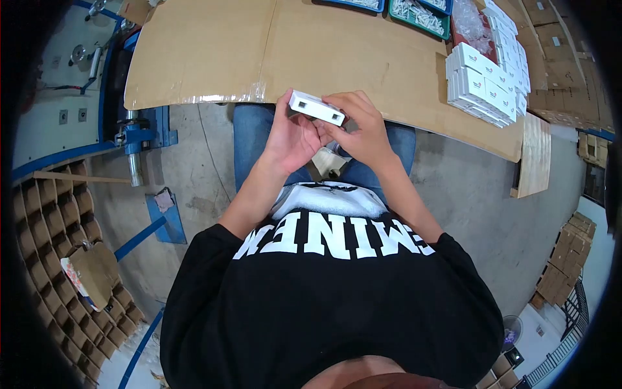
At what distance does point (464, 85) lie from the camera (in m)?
0.406

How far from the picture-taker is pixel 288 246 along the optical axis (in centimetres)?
23.9

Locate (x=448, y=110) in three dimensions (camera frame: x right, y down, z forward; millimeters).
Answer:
(448, -262, 526)

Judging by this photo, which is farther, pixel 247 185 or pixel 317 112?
pixel 247 185

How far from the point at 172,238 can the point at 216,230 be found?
4.875ft

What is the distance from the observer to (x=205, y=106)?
3.739 feet

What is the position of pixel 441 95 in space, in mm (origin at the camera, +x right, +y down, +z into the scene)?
(415, -305, 509)

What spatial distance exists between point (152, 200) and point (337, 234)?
1.721 m

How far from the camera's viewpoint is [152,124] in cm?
103.5

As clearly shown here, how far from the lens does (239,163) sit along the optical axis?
1.692ft

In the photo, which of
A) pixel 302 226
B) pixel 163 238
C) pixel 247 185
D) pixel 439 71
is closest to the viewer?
pixel 302 226

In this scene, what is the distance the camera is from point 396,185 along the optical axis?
34.3 centimetres

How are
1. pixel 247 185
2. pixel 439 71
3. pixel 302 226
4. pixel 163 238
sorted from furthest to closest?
pixel 163 238
pixel 439 71
pixel 247 185
pixel 302 226

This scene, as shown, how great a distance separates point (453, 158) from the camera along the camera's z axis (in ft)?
4.164

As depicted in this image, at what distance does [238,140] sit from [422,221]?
0.510m

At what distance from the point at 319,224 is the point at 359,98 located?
21.2 cm

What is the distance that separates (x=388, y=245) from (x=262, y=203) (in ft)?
0.724

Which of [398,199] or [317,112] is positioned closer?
[317,112]

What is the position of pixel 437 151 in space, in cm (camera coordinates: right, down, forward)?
(90.6, -27.3, 126.7)

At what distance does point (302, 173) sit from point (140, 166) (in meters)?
1.274

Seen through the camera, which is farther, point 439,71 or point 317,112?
point 439,71

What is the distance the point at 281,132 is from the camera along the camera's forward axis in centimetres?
31.7

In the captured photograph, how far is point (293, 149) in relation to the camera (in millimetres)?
341
